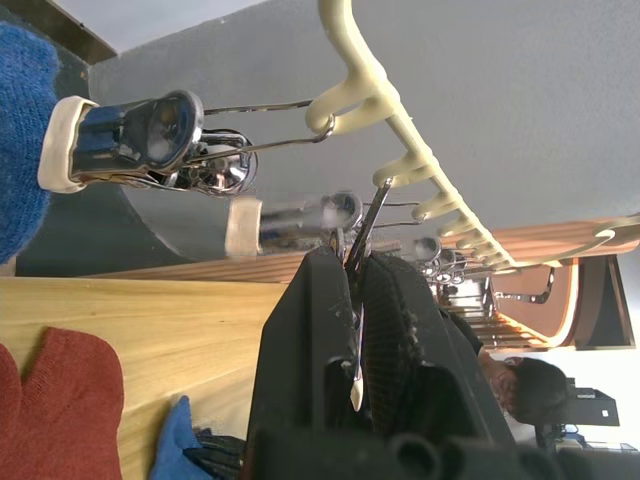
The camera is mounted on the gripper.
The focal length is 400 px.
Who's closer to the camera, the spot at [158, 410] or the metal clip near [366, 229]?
the metal clip near [366, 229]
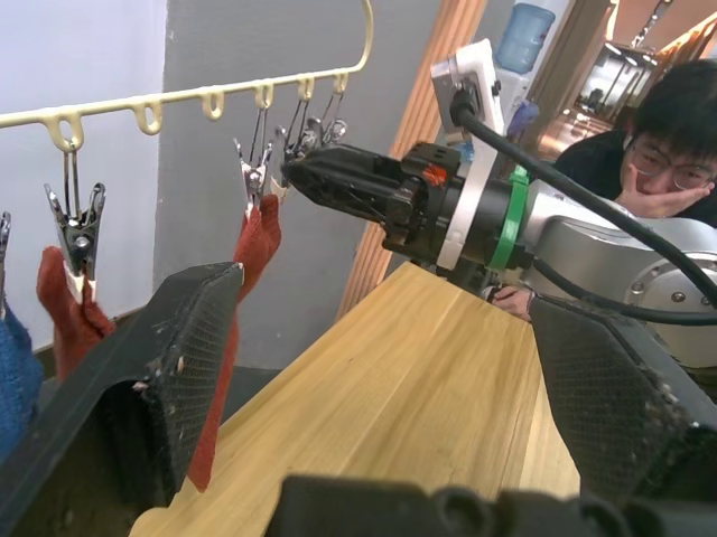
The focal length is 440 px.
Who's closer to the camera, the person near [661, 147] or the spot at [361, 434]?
the spot at [361, 434]
